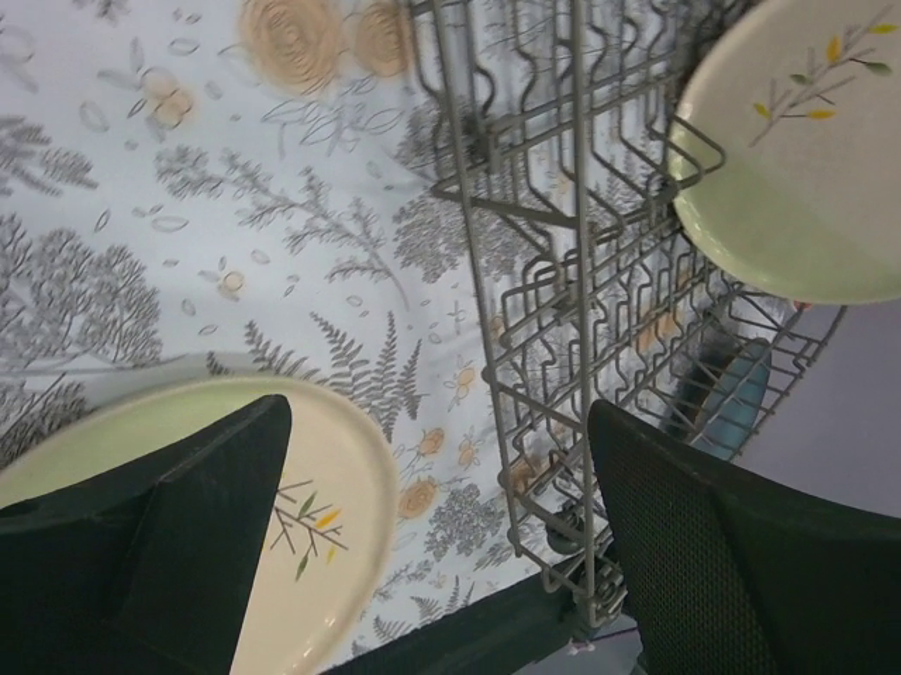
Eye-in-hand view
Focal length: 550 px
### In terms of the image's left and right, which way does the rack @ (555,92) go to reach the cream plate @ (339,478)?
Left

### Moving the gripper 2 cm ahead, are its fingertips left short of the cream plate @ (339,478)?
Yes

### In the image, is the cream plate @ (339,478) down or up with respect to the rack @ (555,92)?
Down

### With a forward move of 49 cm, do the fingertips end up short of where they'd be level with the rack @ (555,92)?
No

